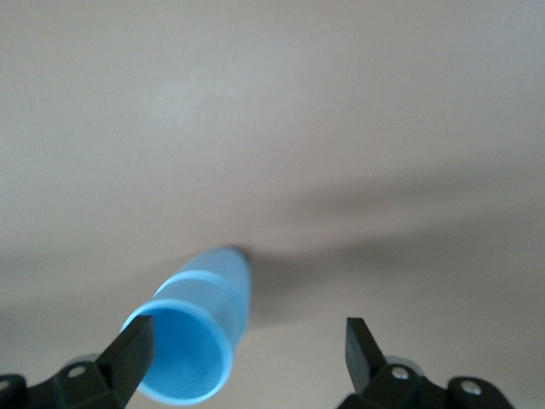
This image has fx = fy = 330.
depth to point x=440, y=28 ... 12.0 inches
depth to point x=302, y=129 ... 13.1 inches
depth at point x=509, y=19 ... 11.8 inches
point x=343, y=261 to point x=530, y=200 straight line ... 7.8 inches
distance from point x=440, y=28 to point x=65, y=14 ... 14.3 inches
